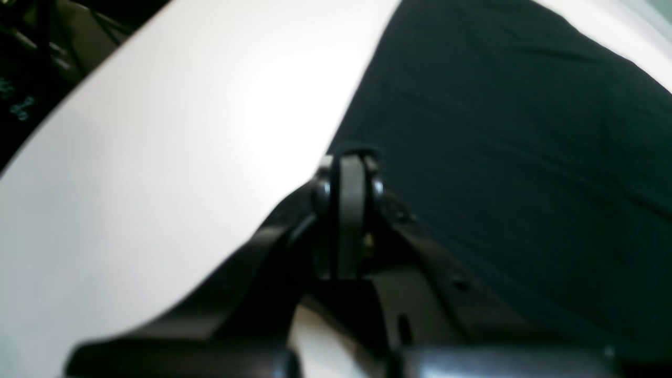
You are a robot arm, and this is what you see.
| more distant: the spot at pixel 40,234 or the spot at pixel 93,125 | spot at pixel 93,125 |
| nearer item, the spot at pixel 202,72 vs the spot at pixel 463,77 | spot at pixel 202,72 |
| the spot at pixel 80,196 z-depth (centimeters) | 21.6 |
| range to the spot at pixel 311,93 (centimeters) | 27.1 |
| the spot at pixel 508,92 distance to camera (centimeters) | 31.1 |
